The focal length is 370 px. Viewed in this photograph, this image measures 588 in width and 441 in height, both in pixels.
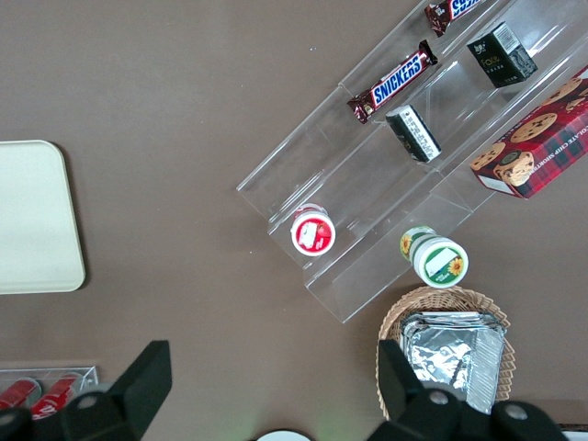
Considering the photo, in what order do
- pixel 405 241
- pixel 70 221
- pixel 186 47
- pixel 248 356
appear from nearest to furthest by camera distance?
1. pixel 405 241
2. pixel 186 47
3. pixel 70 221
4. pixel 248 356

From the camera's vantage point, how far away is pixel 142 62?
1.765 ft

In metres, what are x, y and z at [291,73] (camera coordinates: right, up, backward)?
(-0.012, 0.216, -0.545)

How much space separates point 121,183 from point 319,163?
0.314m

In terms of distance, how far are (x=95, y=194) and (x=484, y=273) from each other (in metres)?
0.655

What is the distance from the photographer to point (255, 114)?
558 millimetres

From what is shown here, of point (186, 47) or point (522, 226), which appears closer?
point (186, 47)

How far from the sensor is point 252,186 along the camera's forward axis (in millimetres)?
582

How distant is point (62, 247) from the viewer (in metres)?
0.601

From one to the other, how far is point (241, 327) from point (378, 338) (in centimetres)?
24.9

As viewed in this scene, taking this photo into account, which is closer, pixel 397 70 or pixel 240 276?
pixel 397 70

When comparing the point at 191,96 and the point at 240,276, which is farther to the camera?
the point at 240,276

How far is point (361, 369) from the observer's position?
663 mm

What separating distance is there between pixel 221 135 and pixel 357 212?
0.249 m

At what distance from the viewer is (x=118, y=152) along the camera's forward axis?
569mm

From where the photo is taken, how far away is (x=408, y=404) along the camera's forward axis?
0.339 ft

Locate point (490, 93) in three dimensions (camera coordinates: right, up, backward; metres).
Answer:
(0.288, 0.189, -0.556)

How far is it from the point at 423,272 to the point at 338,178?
0.796 feet

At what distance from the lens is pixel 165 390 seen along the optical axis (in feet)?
0.453

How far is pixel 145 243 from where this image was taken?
0.605m

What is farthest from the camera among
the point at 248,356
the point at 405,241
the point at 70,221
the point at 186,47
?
the point at 248,356

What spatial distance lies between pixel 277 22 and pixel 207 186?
26.4cm

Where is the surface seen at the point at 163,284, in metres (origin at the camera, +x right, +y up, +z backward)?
(-0.231, -0.113, -0.622)
